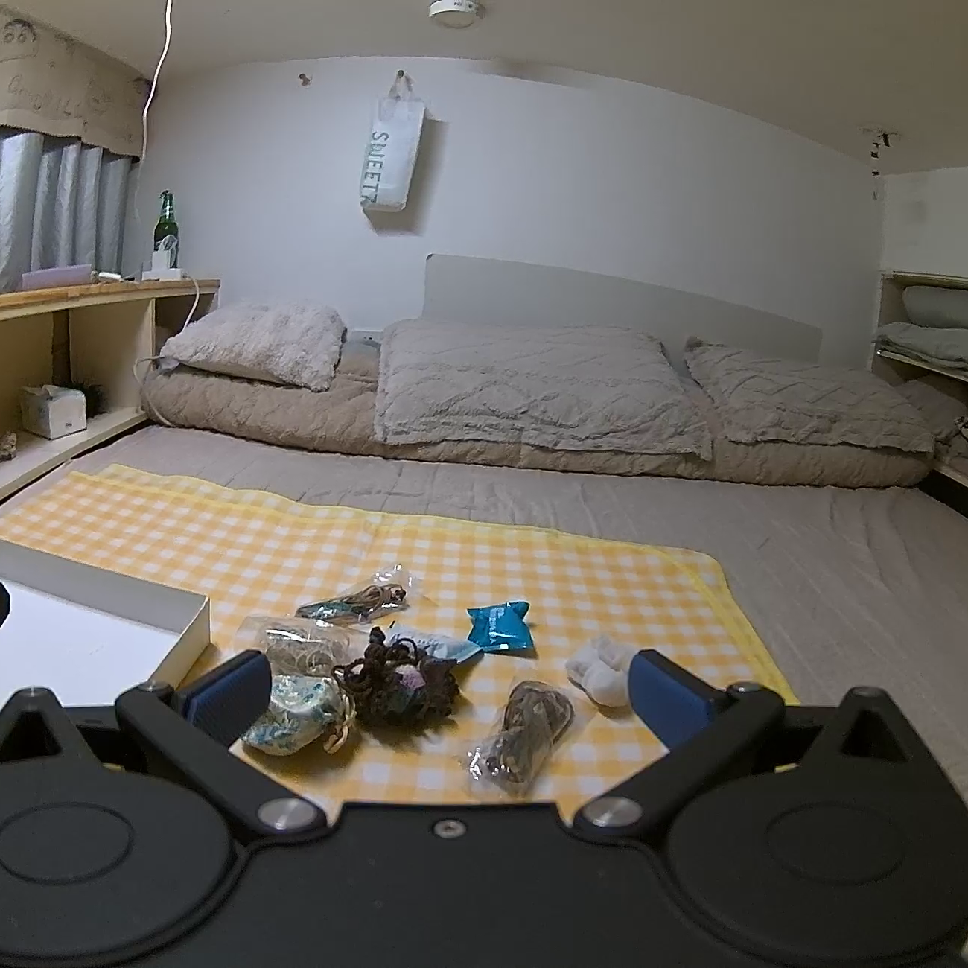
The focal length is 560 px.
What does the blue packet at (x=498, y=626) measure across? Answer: 5.3 cm
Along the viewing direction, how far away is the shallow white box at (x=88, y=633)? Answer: 44.3 cm
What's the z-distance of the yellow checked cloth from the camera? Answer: 66.3 cm
